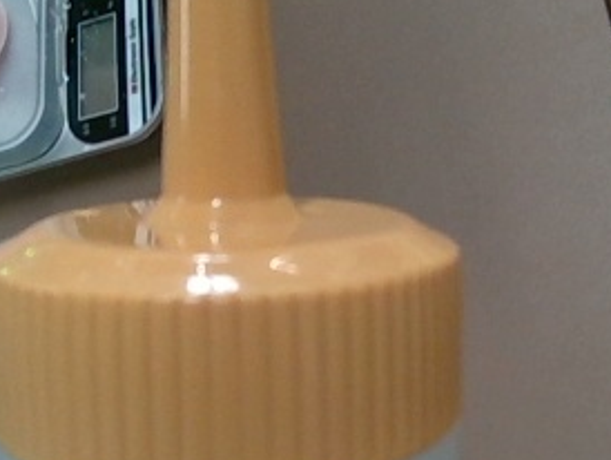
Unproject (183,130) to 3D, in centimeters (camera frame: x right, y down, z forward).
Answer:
(-1.2, -0.9, 8.3)

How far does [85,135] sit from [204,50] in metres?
0.338

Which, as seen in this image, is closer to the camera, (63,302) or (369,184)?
(63,302)

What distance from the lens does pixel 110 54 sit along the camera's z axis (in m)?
0.416

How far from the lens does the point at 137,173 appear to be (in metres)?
0.413

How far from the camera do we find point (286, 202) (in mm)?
83

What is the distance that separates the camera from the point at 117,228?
81mm

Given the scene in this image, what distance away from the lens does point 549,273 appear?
13.09 inches

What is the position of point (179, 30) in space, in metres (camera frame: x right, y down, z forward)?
(-0.012, -0.019, 0.083)

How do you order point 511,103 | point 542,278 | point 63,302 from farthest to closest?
point 511,103 > point 542,278 > point 63,302

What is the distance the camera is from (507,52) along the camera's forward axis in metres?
0.367

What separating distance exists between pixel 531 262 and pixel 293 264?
0.278m

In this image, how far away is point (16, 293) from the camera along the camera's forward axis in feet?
0.237

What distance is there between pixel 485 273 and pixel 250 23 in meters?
0.272

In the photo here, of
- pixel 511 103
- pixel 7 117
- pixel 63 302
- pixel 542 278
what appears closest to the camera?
pixel 63 302

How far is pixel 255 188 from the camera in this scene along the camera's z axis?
0.082 m

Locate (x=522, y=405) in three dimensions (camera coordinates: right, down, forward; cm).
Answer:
(8.2, 6.6, 32.1)

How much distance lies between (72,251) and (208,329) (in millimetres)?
16

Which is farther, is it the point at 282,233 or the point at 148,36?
the point at 148,36

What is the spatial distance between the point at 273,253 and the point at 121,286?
0.044ft

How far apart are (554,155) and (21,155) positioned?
0.793 feet

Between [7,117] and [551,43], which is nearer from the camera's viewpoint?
[551,43]

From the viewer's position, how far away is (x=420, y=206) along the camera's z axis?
360 millimetres
